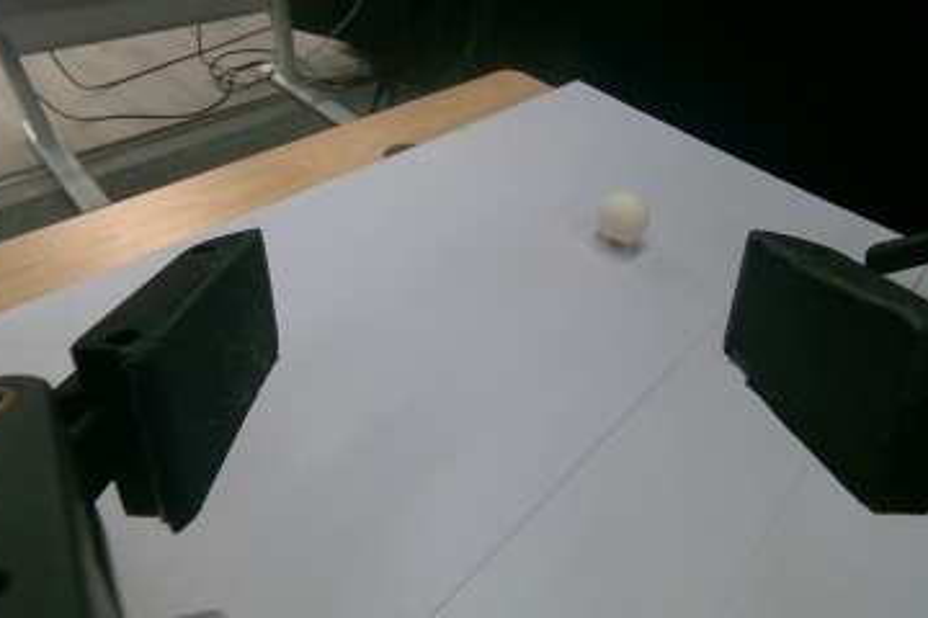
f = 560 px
| required jaw opening for the white ball seen at (625, 212) | 3.7 cm. |
| the white ball seen at (625, 212) depth | 42.2 cm. |
